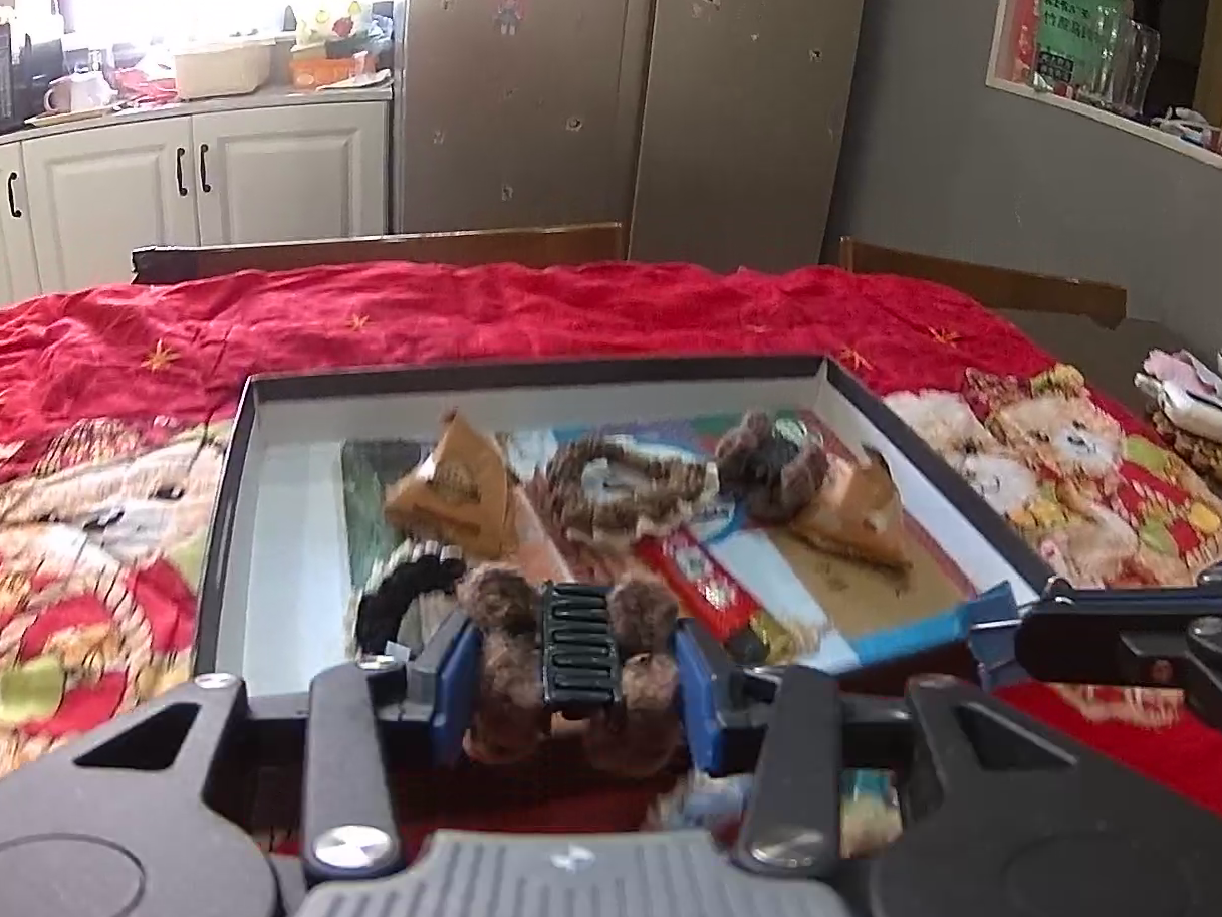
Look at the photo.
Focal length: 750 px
Q1. Assuming the axes x right, y down, z forward, what is the location of the brown scrunchie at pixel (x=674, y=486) in centimetres relative to the camera?
A1. [4.1, 1.4, 30.8]

